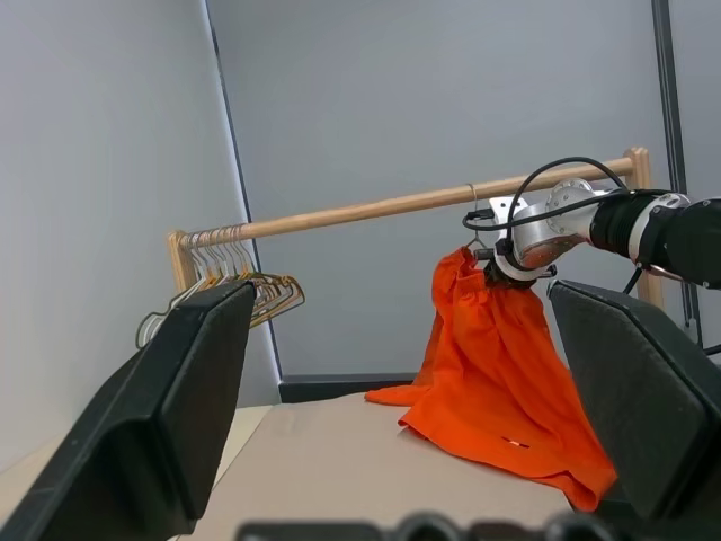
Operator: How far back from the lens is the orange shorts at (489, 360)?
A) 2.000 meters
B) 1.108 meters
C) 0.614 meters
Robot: C
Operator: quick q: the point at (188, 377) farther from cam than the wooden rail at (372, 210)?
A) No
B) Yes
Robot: A
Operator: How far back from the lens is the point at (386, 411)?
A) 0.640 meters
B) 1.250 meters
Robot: A
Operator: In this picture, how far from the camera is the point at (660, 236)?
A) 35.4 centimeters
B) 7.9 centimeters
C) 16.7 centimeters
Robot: A
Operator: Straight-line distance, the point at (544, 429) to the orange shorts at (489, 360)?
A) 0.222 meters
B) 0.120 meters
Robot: B
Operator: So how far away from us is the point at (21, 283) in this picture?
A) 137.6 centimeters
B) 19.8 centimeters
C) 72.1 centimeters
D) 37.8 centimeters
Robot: C
